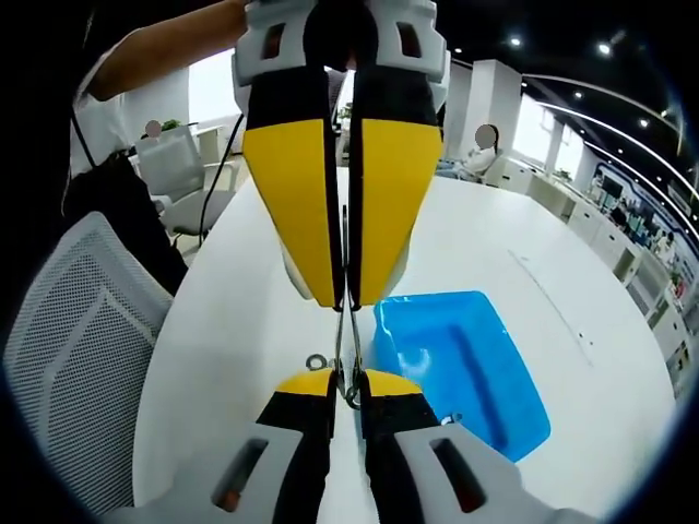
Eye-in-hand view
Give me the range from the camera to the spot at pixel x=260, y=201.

roughly 45.8 cm

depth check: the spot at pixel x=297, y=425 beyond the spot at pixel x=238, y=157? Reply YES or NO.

NO

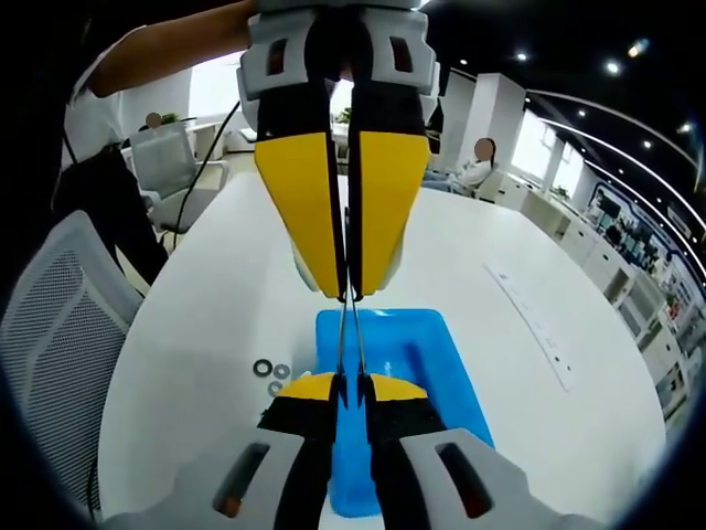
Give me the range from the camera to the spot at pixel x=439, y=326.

roughly 21.1 cm

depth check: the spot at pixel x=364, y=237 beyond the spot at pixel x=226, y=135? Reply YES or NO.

NO

